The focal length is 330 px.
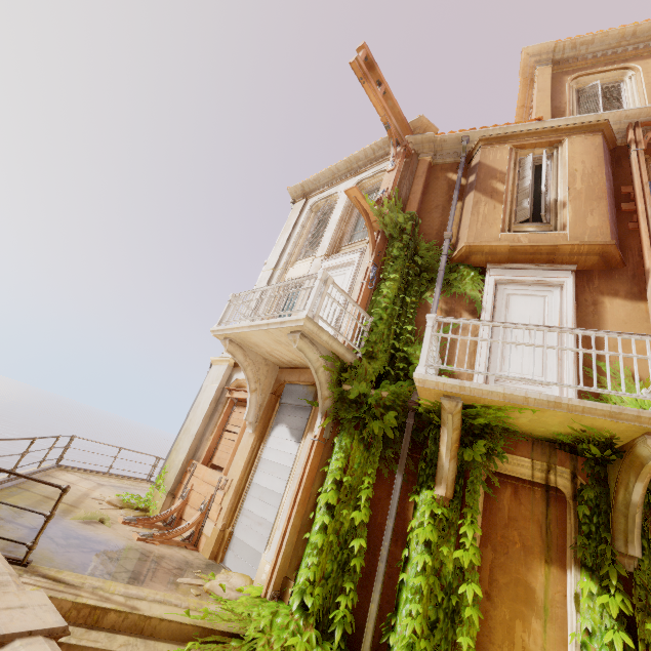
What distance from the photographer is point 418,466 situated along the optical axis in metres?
5.88

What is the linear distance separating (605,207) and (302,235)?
911cm

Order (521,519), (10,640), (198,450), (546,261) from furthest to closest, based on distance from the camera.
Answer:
(198,450) → (546,261) → (521,519) → (10,640)

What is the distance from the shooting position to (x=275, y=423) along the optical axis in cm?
834

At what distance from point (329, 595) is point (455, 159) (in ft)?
36.7

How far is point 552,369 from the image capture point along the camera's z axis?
615 cm

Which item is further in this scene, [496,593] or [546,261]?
[546,261]

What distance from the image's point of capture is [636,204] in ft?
23.8

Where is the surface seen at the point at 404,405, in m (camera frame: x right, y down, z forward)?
(1.54, 1.56, 6.42)

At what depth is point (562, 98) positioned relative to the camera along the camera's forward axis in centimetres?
976

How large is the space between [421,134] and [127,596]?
12486 millimetres

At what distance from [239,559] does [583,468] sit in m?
6.64

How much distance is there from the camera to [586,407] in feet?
13.5

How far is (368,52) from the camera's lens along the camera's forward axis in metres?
8.97

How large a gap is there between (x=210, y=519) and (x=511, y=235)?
9.57 meters

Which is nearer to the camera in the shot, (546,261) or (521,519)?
(521,519)

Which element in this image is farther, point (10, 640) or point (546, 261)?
point (546, 261)

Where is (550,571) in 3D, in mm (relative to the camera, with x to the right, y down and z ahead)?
(3318, 3640, 4871)

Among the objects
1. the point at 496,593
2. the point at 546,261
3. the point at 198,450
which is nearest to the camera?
the point at 496,593

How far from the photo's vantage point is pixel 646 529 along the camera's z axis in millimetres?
4505

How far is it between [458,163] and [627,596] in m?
10.2

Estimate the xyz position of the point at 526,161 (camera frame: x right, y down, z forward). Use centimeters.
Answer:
(529, -433, 865)

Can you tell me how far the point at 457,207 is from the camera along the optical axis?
29.9ft
